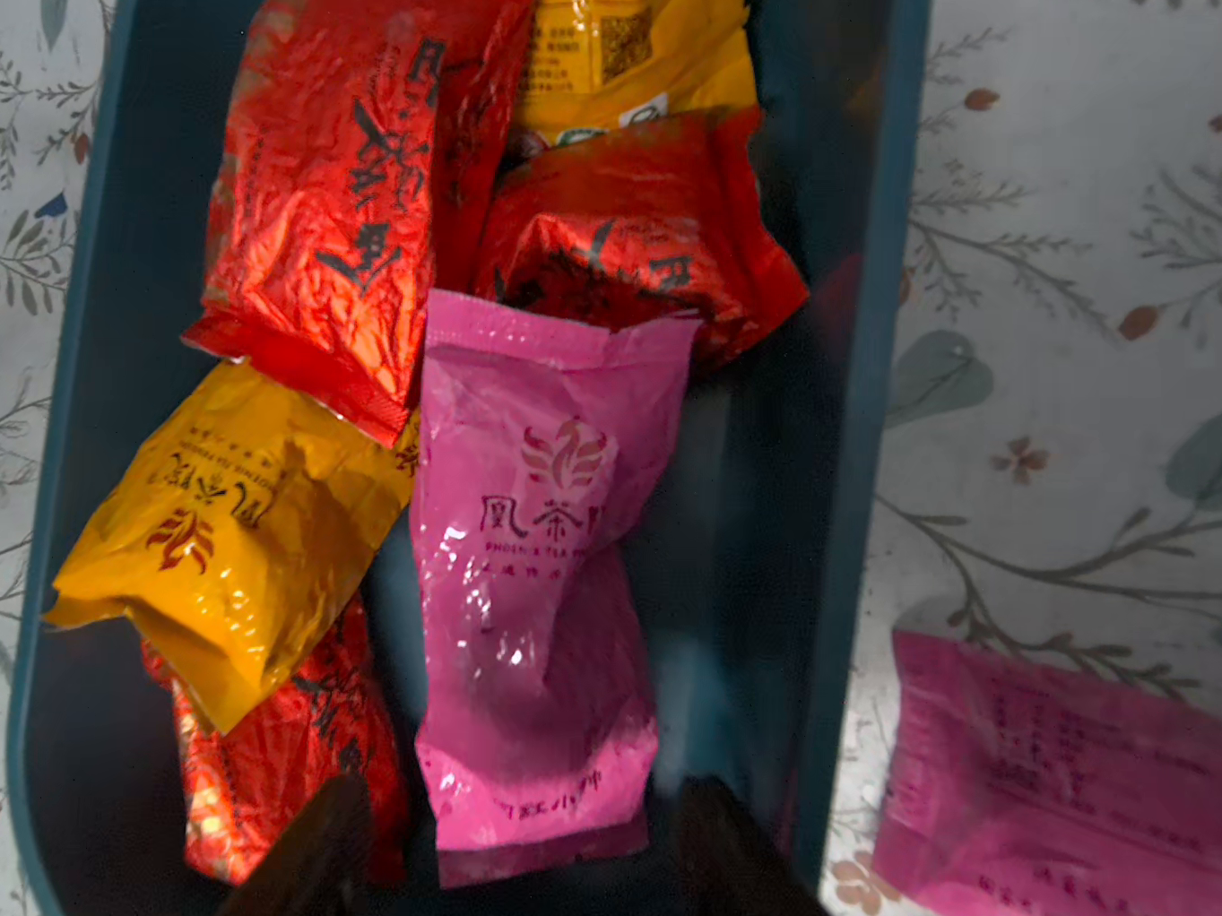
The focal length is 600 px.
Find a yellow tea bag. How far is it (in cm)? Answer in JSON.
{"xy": [234, 536], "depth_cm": 12.4}
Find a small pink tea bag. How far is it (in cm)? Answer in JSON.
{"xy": [550, 401], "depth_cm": 11.5}
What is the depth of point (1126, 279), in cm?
14.0
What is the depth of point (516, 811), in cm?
12.5
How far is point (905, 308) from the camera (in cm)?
15.2
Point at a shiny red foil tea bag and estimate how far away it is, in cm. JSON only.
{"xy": [384, 55], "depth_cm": 12.0}
